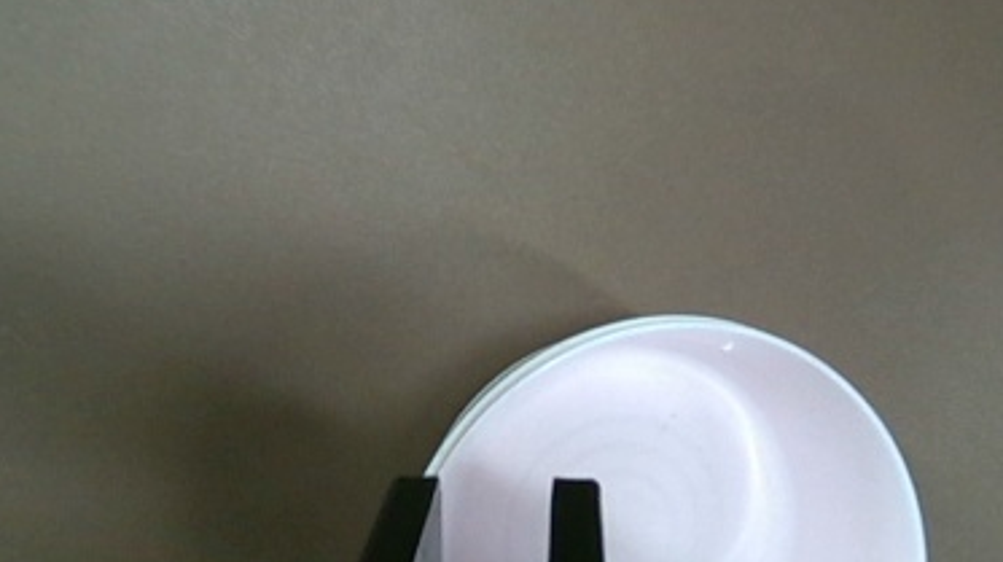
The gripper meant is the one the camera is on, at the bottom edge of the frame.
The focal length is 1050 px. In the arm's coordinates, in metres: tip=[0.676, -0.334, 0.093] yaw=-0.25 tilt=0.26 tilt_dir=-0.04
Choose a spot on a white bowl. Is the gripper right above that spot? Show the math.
White bowl: at (756, 496)
Spot straight below the gripper: (421, 386)
Offset right in the picture ≈ 0.081 m
Offset up in the picture ≈ -0.031 m
Picture right, in the arm's axes = (cos(yaw), sin(yaw)) = (cos(-0.25), sin(-0.25)) = (0.969, -0.247)
Picture up, in the arm's axes = (-sin(yaw), cos(yaw)) = (0.247, 0.969)
Move = offset right * picture right + offset up * picture up = 0.081 * (0.969, -0.247) + (-0.031) * (0.247, 0.969) = (0.071, -0.050) m
Target = tip + move = (0.676, -0.334) + (0.071, -0.050) = (0.747, -0.384) m
Length of the move = sqrt(0.071^2 + (-0.050)^2) = 0.087 m
Lined up (within 0.02 m)? 0.087 >= 0.02, so no
